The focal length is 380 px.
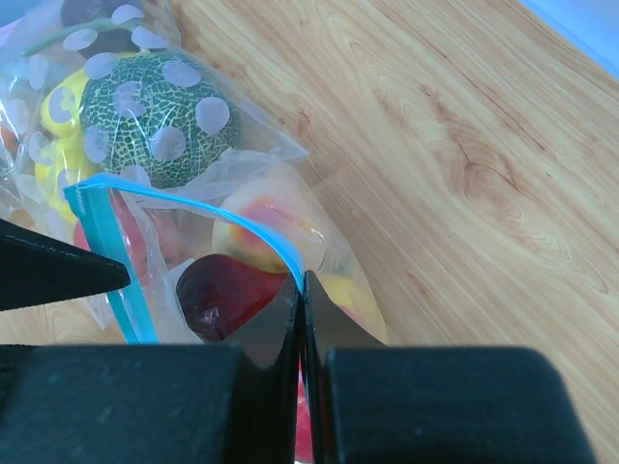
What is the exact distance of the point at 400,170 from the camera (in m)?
0.34

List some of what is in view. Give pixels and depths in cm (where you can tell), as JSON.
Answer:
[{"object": "spotted green melon", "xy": [160, 116], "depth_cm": 24.3}, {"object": "blue strip", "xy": [194, 198]}]

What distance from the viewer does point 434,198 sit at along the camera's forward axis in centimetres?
33.0

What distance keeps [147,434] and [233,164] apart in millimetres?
253

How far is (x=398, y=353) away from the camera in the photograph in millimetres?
34

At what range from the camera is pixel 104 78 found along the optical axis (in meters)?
0.25

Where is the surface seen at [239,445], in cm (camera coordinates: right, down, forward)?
(-0.6, 2.1, 3.5)

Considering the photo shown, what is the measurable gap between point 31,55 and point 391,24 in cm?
31.5

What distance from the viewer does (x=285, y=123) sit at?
0.36m

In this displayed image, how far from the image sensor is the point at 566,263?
12.07 inches

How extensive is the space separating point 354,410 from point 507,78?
1.302ft

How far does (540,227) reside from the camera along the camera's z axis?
315 millimetres

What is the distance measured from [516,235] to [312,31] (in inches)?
10.87

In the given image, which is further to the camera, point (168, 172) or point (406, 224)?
point (406, 224)

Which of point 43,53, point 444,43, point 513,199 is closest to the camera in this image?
point 43,53

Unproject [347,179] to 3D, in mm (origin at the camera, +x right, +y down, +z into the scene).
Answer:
(39, -46, 342)

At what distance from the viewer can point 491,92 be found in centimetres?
34.4

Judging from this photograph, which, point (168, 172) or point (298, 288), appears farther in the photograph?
point (168, 172)
